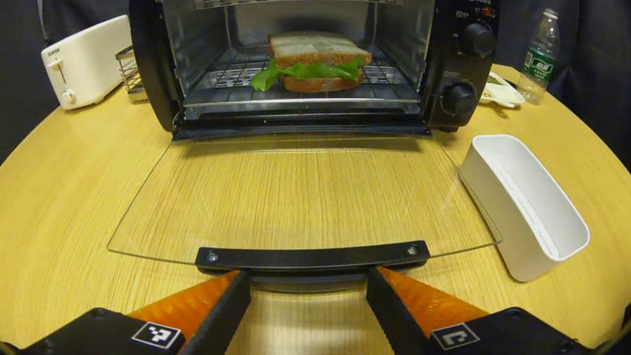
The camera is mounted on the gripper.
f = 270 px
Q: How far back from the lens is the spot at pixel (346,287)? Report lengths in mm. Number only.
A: 156
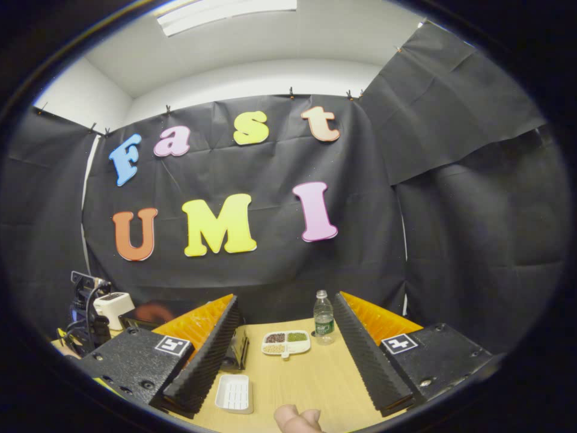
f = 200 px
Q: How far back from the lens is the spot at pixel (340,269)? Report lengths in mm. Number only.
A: 846
